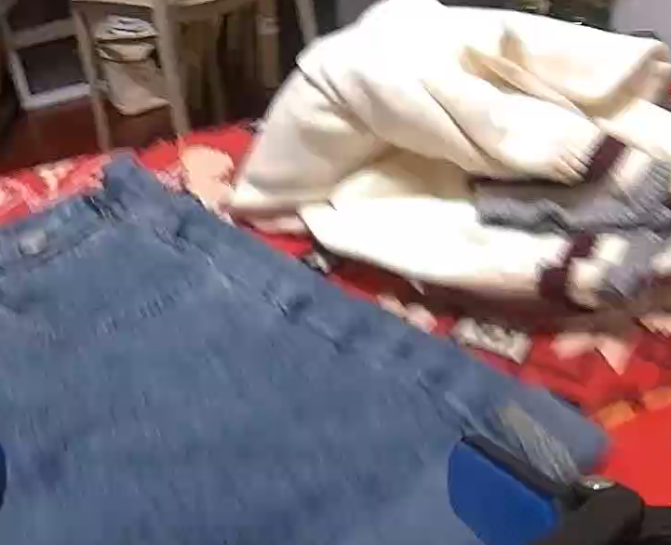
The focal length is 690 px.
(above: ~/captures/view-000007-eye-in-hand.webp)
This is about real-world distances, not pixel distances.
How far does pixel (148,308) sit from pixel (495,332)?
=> 14.6 cm
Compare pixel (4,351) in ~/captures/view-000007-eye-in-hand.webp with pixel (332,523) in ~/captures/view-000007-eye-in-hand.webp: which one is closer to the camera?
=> Pixel (332,523) in ~/captures/view-000007-eye-in-hand.webp
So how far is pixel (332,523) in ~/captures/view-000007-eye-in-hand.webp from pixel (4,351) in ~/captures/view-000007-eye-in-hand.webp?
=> 16.8 cm
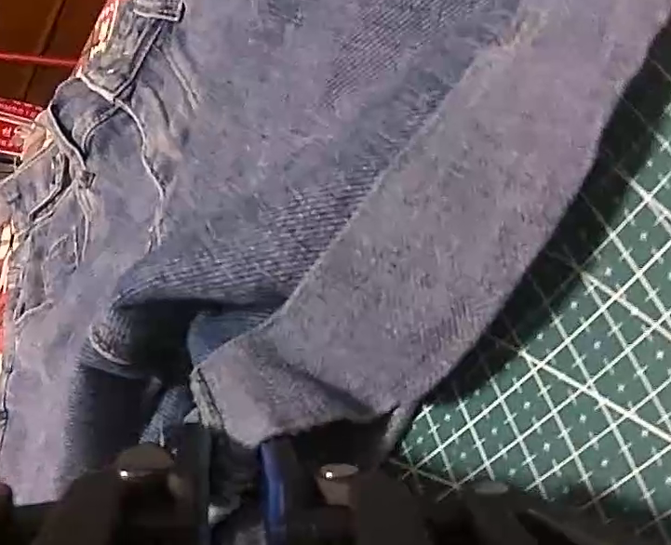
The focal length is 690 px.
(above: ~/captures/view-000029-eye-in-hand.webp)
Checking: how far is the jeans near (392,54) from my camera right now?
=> 17.0 cm
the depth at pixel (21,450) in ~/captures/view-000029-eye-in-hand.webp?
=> 33.6 cm
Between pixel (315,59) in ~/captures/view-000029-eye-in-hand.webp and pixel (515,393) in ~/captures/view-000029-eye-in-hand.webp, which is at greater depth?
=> Pixel (315,59) in ~/captures/view-000029-eye-in-hand.webp
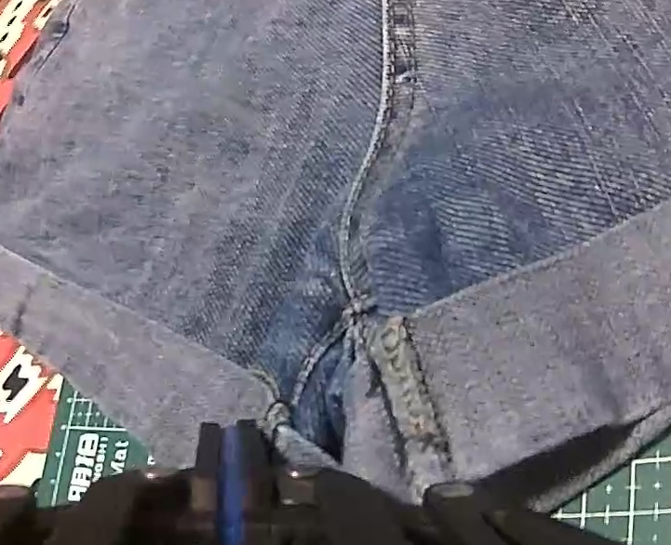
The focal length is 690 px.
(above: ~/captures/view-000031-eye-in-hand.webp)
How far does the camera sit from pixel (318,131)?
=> 19.6 cm
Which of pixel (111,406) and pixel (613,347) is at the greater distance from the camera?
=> Pixel (111,406)
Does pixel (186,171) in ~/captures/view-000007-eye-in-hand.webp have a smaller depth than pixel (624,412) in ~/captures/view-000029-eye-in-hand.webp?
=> No
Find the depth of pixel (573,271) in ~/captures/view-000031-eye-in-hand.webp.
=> 12.8 cm
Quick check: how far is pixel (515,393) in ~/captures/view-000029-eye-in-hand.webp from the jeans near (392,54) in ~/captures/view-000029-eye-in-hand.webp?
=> 8.9 cm
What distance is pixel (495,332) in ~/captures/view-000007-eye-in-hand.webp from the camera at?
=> 28.0 cm
